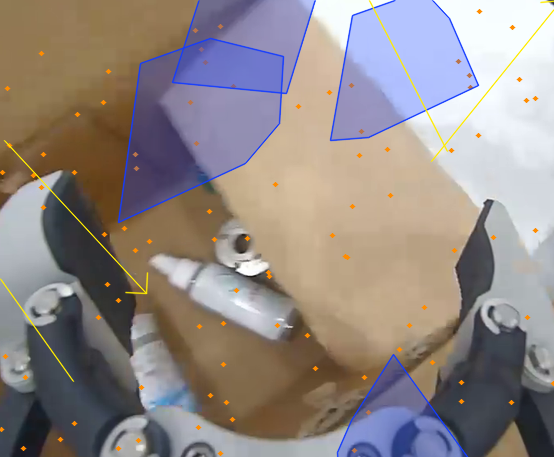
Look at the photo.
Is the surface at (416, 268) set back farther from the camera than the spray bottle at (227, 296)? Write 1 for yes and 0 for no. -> 0
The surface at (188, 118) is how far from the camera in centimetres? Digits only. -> 27.3
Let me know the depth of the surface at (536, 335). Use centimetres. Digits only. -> 8.3
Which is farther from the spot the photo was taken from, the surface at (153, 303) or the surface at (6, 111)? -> surface at (153, 303)
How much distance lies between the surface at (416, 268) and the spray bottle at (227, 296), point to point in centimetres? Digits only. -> 17.5
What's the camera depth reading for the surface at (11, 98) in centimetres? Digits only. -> 23.0
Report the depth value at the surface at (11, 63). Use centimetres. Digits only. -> 22.1
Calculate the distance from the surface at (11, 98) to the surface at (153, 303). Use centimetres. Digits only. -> 21.2
